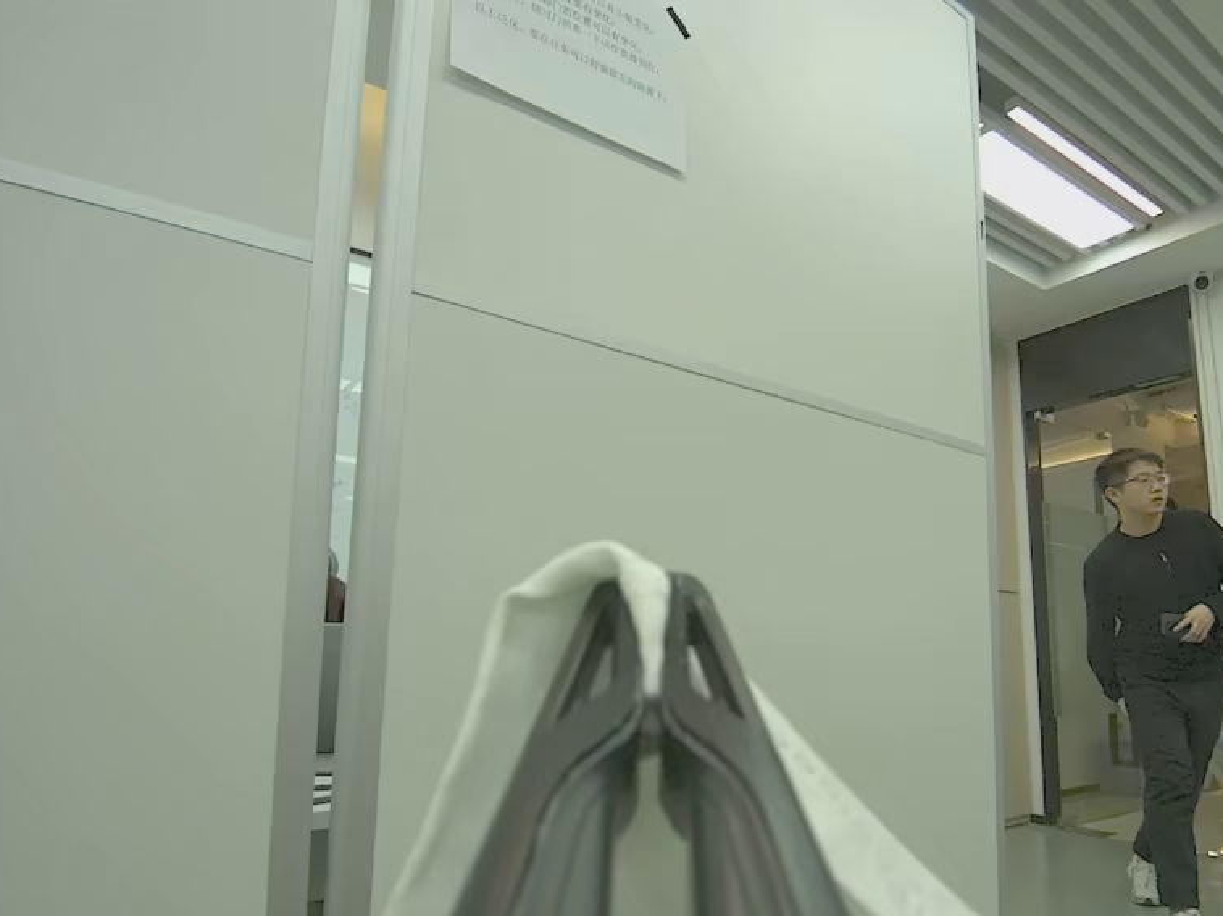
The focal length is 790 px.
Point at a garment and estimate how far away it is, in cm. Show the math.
Location: (1172, 570)
Edge pixels: (1155, 530), (1190, 680)
Size in pixels = √((1190 - 1155)² + (680 - 530)²) = 154 px
Actual size ≈ 49.6 cm
Distance from the camera = focal length × actual size / size in pixels = 790 × 49.6 / 154 = 254.4 cm
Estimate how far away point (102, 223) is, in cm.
57.6
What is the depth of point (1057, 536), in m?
3.93
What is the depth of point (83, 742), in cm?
54.7
